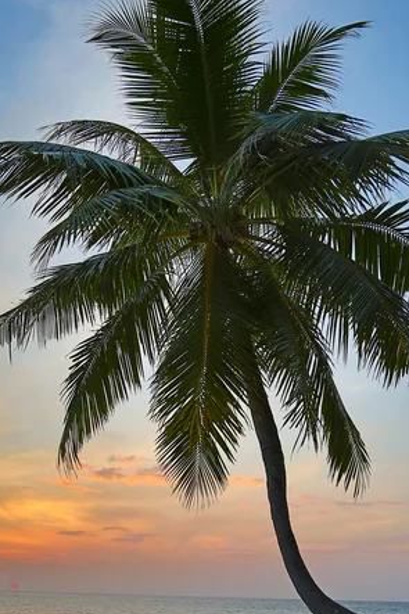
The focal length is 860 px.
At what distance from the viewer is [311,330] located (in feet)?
26.5

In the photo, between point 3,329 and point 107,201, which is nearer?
point 107,201

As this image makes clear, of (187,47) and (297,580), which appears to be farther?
(187,47)

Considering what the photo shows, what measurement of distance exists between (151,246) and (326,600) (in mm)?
3442

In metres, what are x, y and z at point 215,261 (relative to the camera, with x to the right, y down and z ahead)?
(0.10, -0.41, 7.87)

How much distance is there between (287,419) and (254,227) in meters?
1.88

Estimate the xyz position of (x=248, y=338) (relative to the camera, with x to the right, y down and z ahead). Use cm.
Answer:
(39, 28, 762)

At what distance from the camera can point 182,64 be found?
8.45 m

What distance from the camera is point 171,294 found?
8295 mm

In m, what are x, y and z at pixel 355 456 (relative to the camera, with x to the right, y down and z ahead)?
(1.47, 1.46, 8.39)

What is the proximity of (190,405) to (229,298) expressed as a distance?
995mm

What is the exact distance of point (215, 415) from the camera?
24.4 ft

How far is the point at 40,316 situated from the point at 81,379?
27.1 inches

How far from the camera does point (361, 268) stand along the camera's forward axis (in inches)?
291

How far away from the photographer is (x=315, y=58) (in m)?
8.70

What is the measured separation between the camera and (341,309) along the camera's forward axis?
7545mm

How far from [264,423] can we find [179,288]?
5.11 ft

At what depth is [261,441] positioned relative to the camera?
749 centimetres

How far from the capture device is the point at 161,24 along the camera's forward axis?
8424 millimetres

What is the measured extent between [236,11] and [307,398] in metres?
3.71
